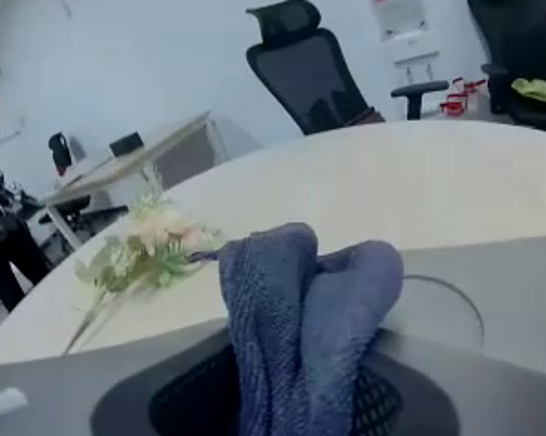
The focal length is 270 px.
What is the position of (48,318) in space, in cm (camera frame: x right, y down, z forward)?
(-35.6, 17.1, 36.7)

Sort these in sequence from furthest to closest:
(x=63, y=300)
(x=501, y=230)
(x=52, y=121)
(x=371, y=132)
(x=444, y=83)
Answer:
(x=52, y=121) > (x=444, y=83) > (x=371, y=132) > (x=63, y=300) > (x=501, y=230)

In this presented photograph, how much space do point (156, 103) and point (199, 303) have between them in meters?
2.166

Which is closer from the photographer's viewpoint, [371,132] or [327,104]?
[371,132]

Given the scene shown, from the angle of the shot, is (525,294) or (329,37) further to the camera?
(329,37)

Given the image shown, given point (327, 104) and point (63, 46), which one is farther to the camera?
point (63, 46)

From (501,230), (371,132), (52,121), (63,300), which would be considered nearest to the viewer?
(501,230)

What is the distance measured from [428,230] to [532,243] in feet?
0.390

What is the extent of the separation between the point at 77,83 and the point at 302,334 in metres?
3.016

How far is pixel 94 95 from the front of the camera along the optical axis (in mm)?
2122

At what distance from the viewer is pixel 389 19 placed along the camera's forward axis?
113.7 cm

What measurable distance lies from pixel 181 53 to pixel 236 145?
795 millimetres

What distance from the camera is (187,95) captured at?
189.7 cm

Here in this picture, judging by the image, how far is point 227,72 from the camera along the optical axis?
5.617ft

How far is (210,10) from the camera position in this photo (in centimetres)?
147.5

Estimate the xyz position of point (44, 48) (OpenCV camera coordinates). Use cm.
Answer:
(-229.3, -158.1, 193.7)

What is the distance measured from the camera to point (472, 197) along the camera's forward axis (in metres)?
0.269

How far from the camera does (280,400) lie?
0.076 metres

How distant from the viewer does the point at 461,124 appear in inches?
16.21

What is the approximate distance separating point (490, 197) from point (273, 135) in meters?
1.771

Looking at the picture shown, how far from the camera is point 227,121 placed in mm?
1938

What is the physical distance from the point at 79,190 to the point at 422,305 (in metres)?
1.580

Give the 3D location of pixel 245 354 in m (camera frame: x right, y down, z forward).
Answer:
(-0.008, 0.041, 0.079)
